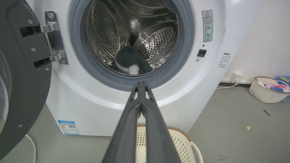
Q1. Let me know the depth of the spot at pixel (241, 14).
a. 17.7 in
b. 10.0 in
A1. b.

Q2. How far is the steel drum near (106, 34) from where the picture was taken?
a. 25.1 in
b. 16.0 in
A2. a.

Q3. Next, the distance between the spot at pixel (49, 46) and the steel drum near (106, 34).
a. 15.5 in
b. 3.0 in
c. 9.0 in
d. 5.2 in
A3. a.

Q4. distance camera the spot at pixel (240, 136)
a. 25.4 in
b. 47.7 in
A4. a.

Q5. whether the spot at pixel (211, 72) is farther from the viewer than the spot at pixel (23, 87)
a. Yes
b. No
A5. a.

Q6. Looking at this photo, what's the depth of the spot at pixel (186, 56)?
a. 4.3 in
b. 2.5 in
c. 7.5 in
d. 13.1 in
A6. d.

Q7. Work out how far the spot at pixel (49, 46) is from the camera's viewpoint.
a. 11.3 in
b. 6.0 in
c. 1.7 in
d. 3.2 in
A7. a.

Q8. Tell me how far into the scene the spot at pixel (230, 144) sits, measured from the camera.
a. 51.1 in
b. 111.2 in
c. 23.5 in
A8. c.

